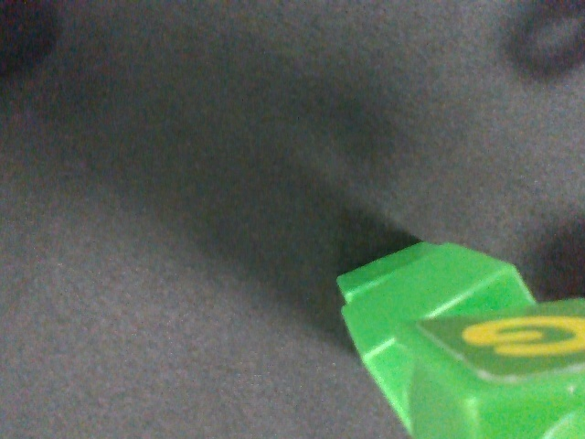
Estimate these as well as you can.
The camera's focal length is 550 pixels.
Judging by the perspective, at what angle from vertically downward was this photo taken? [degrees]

2 degrees

